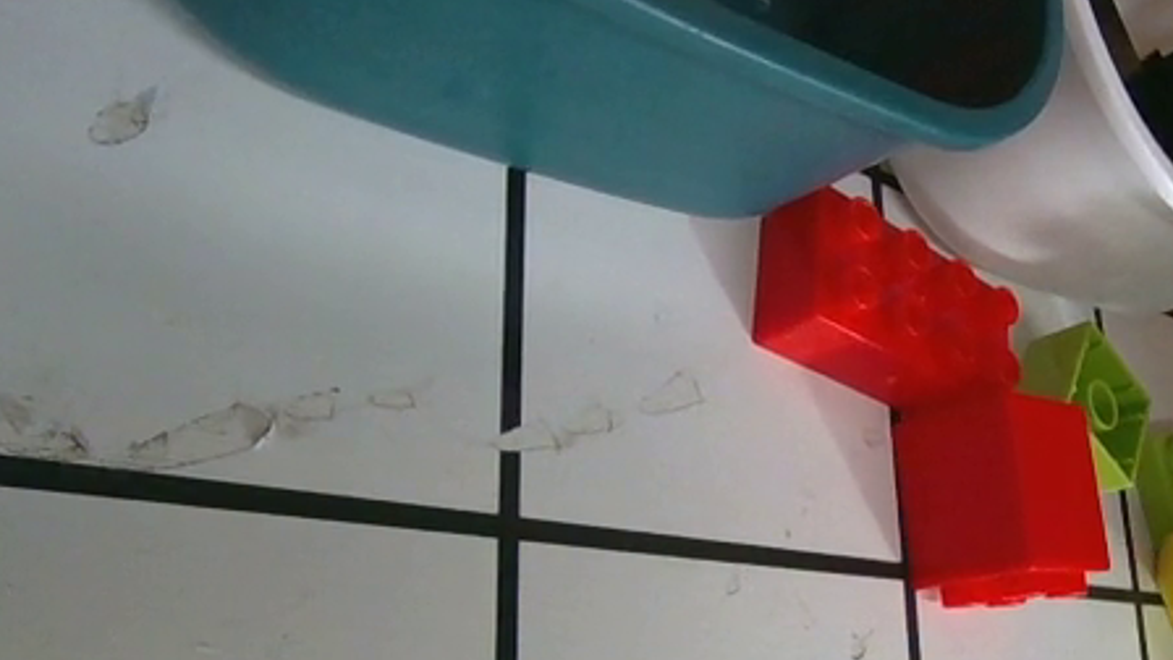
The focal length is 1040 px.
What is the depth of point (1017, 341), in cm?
28.2
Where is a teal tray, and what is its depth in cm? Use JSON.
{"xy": [551, 79], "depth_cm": 14.6}
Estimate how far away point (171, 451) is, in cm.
13.9
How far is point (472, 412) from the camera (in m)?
0.170
